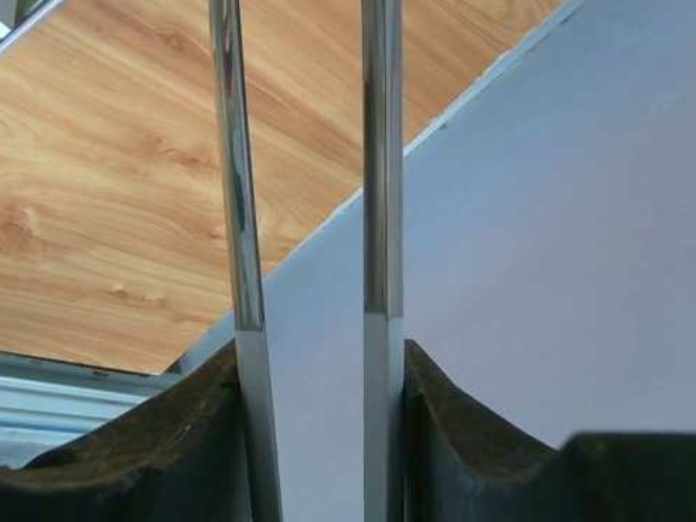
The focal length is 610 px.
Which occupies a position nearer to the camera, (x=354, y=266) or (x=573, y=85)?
(x=573, y=85)

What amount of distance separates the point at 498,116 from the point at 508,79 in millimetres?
25

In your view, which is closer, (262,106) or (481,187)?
(262,106)

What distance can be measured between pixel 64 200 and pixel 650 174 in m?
0.309

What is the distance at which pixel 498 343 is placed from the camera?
34.8cm

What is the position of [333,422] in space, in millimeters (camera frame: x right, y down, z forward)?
(-10, 109, 411)

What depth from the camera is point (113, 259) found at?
14.49 inches

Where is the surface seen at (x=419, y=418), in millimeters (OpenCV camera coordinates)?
(11, 24, 93)

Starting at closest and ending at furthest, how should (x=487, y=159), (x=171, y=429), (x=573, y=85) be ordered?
1. (x=171, y=429)
2. (x=573, y=85)
3. (x=487, y=159)

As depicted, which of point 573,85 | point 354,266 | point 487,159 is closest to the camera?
point 573,85

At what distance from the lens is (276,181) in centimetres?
35.6

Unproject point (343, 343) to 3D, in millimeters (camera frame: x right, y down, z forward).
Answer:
(-3, 57, 422)

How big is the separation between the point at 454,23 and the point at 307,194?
0.425 ft

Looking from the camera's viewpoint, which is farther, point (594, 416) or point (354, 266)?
point (354, 266)

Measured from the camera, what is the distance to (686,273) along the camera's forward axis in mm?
291

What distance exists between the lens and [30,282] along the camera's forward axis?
14.24 inches

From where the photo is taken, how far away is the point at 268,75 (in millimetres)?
299

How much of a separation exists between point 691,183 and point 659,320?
0.234 ft

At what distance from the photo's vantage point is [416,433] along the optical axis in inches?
3.65

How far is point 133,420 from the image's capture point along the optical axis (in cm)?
9.0

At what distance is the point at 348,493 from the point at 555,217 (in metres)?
0.214

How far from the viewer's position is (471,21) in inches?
12.14

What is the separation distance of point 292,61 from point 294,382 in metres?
0.239
